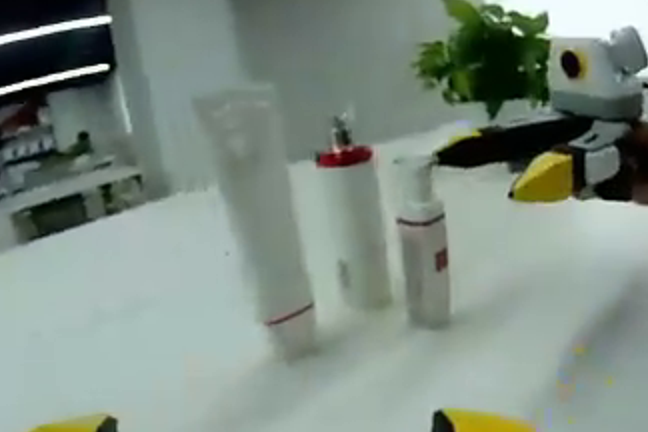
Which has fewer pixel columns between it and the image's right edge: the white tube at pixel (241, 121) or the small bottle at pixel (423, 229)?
The small bottle.

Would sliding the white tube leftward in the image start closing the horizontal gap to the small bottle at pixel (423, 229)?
No.

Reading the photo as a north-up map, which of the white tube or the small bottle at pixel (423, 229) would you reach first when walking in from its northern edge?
The white tube.

